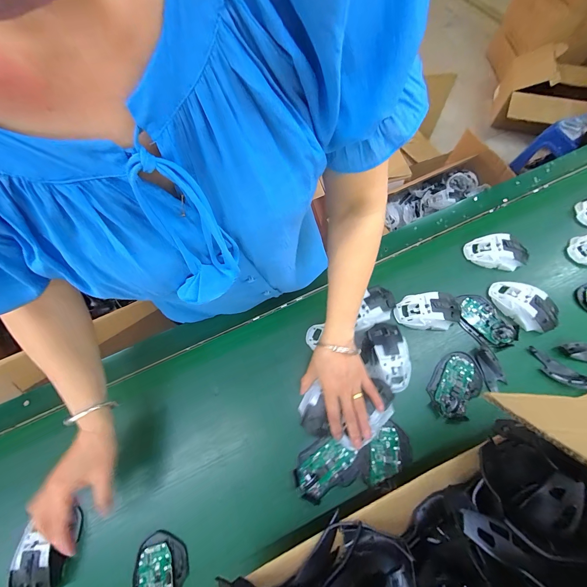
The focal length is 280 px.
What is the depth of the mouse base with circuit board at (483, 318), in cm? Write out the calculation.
Edge pixels: (457, 296), (512, 346)
Actual size ≈ 13.5 cm
Apparent size = √((512 - 457)² + (346 - 296)²) = 74 px
Distance from the camera = focal length · actual size / apparent size = 280 · 13.5 / 74 = 51.1 cm
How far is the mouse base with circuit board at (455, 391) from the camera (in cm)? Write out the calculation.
Edge pixels: (455, 351), (455, 421)
Actual size ≈ 11.7 cm
Apparent size = 421 - 351 = 70 px
Distance from the camera = focal length · actual size / apparent size = 280 · 11.7 / 70 = 46.8 cm
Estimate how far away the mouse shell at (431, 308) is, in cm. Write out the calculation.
Edge pixels: (393, 309), (460, 312)
Actual size ≈ 12.5 cm
Apparent size = √((460 - 393)² + (312 - 309)²) = 67 px
Distance from the camera = focal length · actual size / apparent size = 280 · 12.5 / 67 = 52.2 cm
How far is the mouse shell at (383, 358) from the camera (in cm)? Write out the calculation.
Edge pixels: (373, 325), (402, 391)
Actual size ≈ 12.5 cm
Apparent size = √((402 - 373)² + (391 - 325)²) = 72 px
Distance from the camera = focal length · actual size / apparent size = 280 · 12.5 / 72 = 48.6 cm
